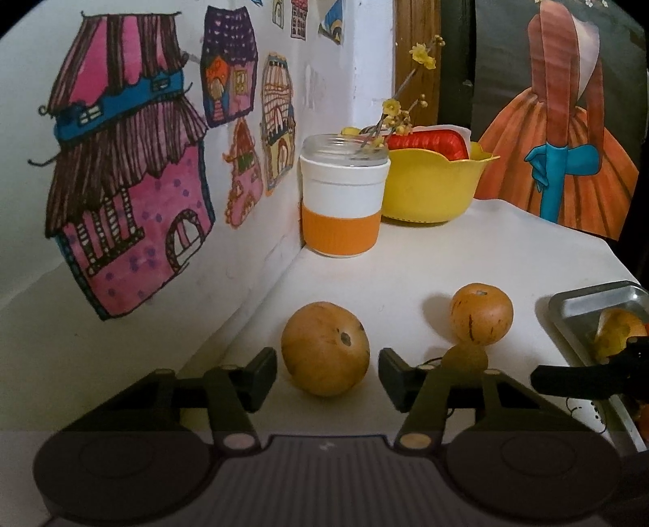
Compute the depth of the brown fruit near column 325, row 348 in camera coordinates.
Answer:
About 14.3 centimeters from the camera.
Estimate depth: the surface at column 516, row 384.
Answer:
Its depth is about 8.1 centimeters.
the depth at the surface at column 230, row 397?
Answer:
Depth: 8.3 centimeters.
Give me the depth of the surface at column 236, row 296.
Answer:
That's 16.7 centimeters.
Does the surface at column 498, row 105 appear deeper in the image than the surface at column 89, row 208? True or false?
Answer:
true
Which object lies further away from the lens, the surface at column 222, row 315 or the surface at column 562, row 212?
Answer:
That would be the surface at column 562, row 212.
